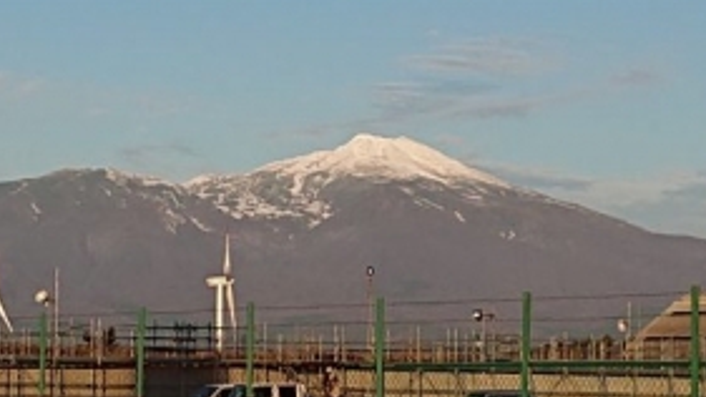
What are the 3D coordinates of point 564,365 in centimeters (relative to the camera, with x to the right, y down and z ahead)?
(214, 169, 2346)

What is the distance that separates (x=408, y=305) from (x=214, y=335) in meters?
30.0

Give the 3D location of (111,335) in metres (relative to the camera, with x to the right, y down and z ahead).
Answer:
(-4.42, 2.51, 42.29)

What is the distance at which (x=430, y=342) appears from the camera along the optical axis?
34795mm

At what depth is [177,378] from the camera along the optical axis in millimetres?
58641

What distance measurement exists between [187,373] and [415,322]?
3085 cm

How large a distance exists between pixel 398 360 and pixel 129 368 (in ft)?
55.3

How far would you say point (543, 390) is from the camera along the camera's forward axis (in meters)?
26.8

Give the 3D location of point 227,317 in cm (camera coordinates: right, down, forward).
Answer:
(-329, 313, 6046)

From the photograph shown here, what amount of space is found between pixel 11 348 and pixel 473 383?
2221 centimetres

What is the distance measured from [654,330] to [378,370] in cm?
3940

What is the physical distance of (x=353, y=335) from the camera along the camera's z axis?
45842 millimetres

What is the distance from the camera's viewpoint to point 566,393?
2664 centimetres

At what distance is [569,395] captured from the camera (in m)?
26.6

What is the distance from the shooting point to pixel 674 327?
184 feet

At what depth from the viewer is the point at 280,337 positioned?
51310 mm

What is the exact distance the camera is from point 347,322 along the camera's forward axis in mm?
35761

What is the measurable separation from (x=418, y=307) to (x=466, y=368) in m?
3.53
